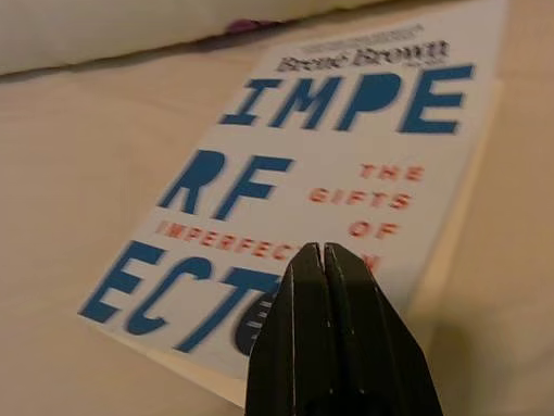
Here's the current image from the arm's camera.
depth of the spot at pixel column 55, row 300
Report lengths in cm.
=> 20.5 cm
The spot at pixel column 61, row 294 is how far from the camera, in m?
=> 0.206 m
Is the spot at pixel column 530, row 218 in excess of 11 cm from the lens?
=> Yes
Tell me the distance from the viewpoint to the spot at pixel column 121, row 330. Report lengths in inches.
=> 7.4 in
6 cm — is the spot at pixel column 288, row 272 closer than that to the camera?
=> No
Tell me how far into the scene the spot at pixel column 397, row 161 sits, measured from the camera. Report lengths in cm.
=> 20.4 cm
